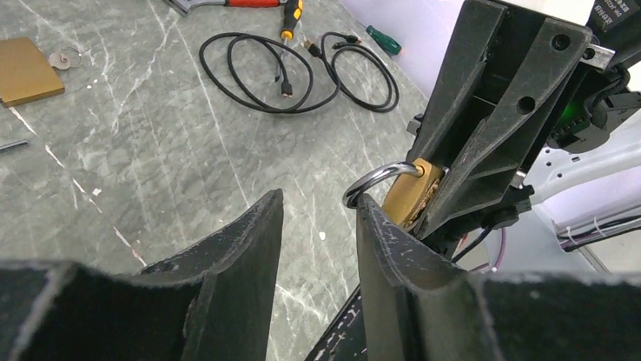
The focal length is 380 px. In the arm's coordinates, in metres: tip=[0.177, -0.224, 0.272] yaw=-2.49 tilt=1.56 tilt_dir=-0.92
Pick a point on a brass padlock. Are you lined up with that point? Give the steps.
Brass padlock: pixel (411, 191)
Spot straight below the gripper: (169, 332)
Gap right in the picture ≈ 0.040 m
Gap up in the picture ≈ 0.012 m
Picture right, in the arm's axes = (cos(yaw), sin(yaw)) = (cos(-2.49), sin(-2.49)) = (-0.795, -0.606)
Picture up, in the arm's axes = (-sin(yaw), cos(yaw)) = (0.606, -0.795)
Move = gap right × picture right + gap up × picture up = 0.040 × (-0.795, -0.606) + 0.012 × (0.606, -0.795) = (-0.025, -0.034) m
Target = tip + move = (0.177, -0.224) + (-0.025, -0.034) = (0.152, -0.258) m
Length of the move = √((-0.025)² + (-0.034)²) = 0.042 m
Lined up (within 0.02 m)? 0.042 ≥ 0.02, so no
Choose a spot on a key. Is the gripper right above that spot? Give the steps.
Key: pixel (58, 60)
Spot straight below the gripper: (169, 332)
Gap right in the picture ≈ -0.180 m
Gap up in the picture ≈ 0.230 m
Picture right, in the arm's axes = (cos(yaw), sin(yaw)) = (cos(-2.49), sin(-2.49)) = (-0.795, -0.606)
Picture up, in the arm's axes = (-sin(yaw), cos(yaw)) = (0.606, -0.795)
Move = gap right × picture right + gap up × picture up = -0.180 × (-0.795, -0.606) + 0.230 × (0.606, -0.795) = (0.282, -0.074) m
Target = tip + move = (0.177, -0.224) + (0.282, -0.074) = (0.459, -0.298) m
Length of the move = √(0.282² + (-0.074)²) = 0.292 m
Lined up (within 0.02 m)? 0.292 ≥ 0.02, so no
